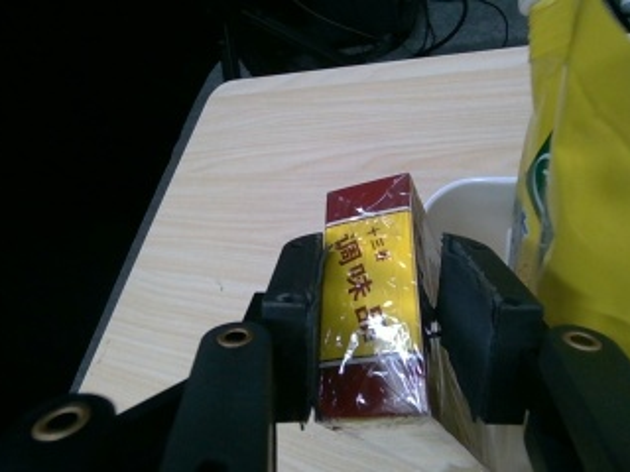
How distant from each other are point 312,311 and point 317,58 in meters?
1.301

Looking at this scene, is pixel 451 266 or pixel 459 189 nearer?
pixel 451 266

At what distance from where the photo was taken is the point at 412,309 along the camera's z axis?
87 mm

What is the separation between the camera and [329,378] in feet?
0.281

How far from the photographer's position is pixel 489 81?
0.332 metres

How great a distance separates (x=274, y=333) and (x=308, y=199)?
283 mm

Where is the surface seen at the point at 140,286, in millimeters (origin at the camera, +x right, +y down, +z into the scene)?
(-156, 45, 393)

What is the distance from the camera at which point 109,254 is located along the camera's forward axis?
106.2 cm

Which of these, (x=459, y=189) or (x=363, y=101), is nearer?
(x=459, y=189)

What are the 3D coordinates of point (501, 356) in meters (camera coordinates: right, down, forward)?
(0.032, 0.021, 0.071)

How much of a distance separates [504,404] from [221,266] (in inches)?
12.21

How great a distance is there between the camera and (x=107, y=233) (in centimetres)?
104.9

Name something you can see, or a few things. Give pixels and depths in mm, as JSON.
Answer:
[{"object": "white bin", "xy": [473, 193], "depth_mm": 204}]

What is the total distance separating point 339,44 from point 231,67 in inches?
12.88

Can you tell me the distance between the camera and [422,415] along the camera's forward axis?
0.076 meters

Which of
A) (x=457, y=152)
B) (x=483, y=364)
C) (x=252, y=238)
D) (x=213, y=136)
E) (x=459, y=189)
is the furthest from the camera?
(x=213, y=136)

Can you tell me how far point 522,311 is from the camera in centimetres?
6.9

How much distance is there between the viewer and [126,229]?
3.615 feet
